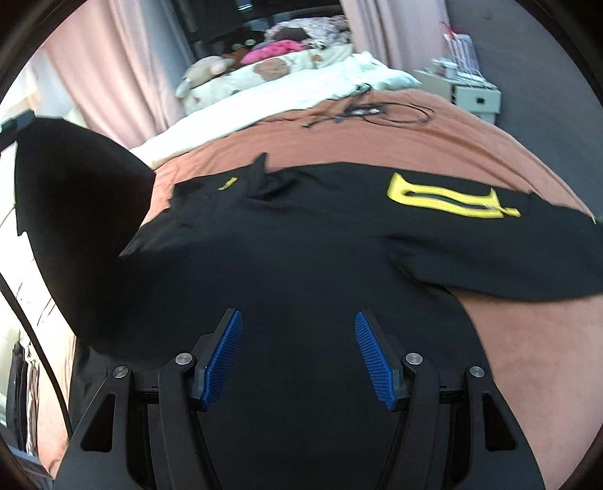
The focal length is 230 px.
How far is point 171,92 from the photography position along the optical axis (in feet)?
3.293

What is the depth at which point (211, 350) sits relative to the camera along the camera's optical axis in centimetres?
7.6

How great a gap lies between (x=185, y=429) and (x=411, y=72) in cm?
161.4

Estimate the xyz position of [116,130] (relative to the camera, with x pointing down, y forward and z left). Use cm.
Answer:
(-79.0, 105.1, 121.4)

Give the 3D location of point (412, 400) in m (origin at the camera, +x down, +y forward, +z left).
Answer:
(0.044, 0.053, -0.033)

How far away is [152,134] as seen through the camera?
1.178 metres

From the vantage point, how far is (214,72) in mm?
1093

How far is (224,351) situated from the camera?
0.083m

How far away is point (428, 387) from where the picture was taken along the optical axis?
5.6cm

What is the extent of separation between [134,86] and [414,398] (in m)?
1.700

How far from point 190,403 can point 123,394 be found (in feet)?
0.074

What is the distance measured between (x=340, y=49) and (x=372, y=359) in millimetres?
1632

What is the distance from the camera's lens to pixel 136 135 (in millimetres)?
1138

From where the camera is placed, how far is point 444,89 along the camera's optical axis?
871 mm

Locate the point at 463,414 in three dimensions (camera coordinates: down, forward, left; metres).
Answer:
(0.052, 0.046, -0.051)

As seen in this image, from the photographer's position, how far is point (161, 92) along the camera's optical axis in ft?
3.221
